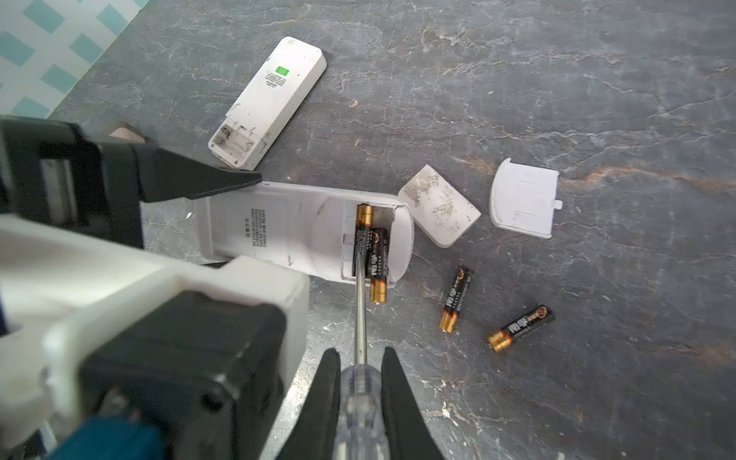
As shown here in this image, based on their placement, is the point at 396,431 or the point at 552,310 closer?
the point at 396,431

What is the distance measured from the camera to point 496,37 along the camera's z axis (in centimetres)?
23.5

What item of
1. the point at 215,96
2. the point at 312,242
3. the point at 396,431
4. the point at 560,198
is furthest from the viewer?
the point at 215,96

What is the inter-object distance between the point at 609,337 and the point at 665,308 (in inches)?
1.47

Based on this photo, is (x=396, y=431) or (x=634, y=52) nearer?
(x=396, y=431)

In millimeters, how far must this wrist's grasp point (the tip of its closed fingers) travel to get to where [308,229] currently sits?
89

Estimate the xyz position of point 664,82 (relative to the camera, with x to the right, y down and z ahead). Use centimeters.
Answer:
(22.8, -9.6, 19.3)

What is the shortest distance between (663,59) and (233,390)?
1.083 ft

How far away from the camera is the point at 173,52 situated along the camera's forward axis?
0.331 metres

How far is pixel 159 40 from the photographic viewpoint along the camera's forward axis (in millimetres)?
345

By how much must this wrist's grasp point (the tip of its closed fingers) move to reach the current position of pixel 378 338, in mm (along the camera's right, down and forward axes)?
(13, 30, 92)

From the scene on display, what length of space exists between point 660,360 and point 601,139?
139mm

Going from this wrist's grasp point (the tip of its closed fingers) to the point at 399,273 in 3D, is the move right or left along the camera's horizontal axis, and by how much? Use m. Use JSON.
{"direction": "right", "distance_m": 0.024}

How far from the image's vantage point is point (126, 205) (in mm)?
93

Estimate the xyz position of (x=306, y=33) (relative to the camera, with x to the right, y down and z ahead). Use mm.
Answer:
(-61, -195, 288)

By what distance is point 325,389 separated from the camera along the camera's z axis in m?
0.066

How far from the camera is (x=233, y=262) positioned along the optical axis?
0.081 metres

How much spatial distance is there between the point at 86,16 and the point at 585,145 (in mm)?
666

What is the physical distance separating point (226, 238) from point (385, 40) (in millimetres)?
232

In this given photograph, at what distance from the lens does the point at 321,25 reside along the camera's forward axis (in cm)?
28.7

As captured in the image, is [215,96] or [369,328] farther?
[215,96]

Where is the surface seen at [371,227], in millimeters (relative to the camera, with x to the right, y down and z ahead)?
(6, 5, 160)

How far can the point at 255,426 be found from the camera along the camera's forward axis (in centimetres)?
5.5

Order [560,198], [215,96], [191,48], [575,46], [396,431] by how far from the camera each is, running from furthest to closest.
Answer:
[191,48] → [215,96] → [575,46] → [560,198] → [396,431]

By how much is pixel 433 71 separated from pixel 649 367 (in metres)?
0.250

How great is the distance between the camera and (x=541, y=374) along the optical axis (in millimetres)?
161

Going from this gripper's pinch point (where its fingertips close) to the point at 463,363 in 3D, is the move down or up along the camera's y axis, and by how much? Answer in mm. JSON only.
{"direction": "down", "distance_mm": 39}
